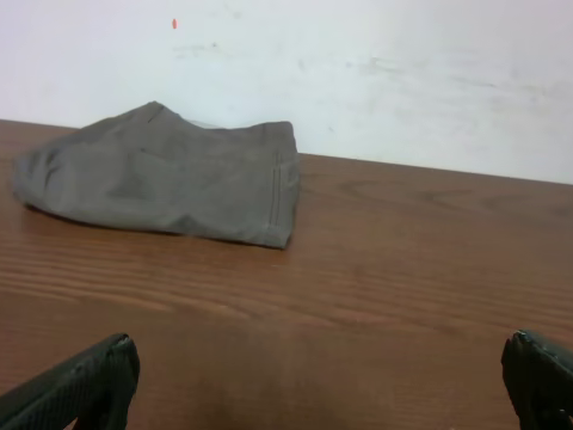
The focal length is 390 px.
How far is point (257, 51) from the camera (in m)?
0.53
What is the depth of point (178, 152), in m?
0.50
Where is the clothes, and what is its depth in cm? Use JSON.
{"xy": [165, 173], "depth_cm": 46.2}
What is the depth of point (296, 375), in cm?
27.8
